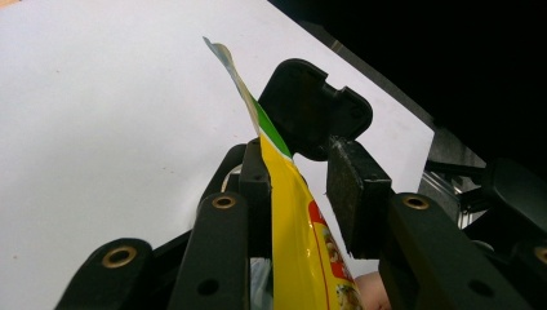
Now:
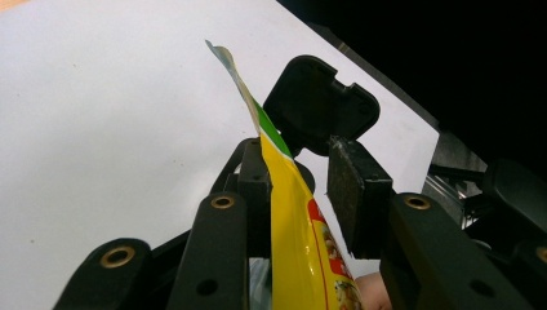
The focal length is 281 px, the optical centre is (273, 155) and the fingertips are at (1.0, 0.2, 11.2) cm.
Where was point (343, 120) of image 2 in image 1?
[336, 124]
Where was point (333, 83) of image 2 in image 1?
[324, 87]
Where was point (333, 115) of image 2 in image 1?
[325, 119]
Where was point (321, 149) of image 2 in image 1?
[313, 153]
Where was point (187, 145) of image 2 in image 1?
[177, 151]
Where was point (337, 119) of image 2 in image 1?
[329, 123]
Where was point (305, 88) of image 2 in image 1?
[294, 93]
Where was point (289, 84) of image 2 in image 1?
[279, 88]
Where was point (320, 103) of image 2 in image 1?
[311, 108]
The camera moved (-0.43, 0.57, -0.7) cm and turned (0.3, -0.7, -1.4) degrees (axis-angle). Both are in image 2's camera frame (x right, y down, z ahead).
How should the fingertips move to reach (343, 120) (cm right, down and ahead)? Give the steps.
In image 1: (336, 124)
Lens distortion: small
Corrected for the turn = (336, 124) rotated by (-0.3, 0.7, 1.4) degrees = (340, 127)
Disparity in y = 127 - 120 = 7 px, too small to triangulate
Estimated depth: about 20.2 cm
Right of the camera = (x - centre x) * depth / focal length = (343 - 273) * 20.2 / 281 = 5.0 cm
Down from the camera = (y - centre y) * depth / focal length = (120 - 155) * 20.2 / 281 = -2.5 cm
Offset = (right, down, depth) - fingertips = (5.0, -2.5, 20.2) - (1.0, 0.2, 11.2) = (4.0, -2.7, 9.0) cm
Is that point where the fingertips would close? no
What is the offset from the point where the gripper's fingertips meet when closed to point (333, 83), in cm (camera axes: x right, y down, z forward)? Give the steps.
In image 1: (324, 87)
Lens distortion: small
Corrected for the turn = (324, 87) rotated by (-0.3, 0.7, 1.4) degrees = (329, 90)
Disparity in y = 90 - 83 = 7 px, too small to triangulate
Estimated depth: about 18.7 cm
Right of the camera = (x - centre x) * depth / focal length = (333 - 273) * 18.7 / 281 = 4.0 cm
Down from the camera = (y - centre y) * depth / focal length = (83 - 155) * 18.7 / 281 = -4.8 cm
Offset = (right, down, depth) - fingertips = (4.0, -4.8, 18.7) - (1.0, 0.2, 11.2) = (3.0, -5.0, 7.5) cm
Is that point where the fingertips would close? no
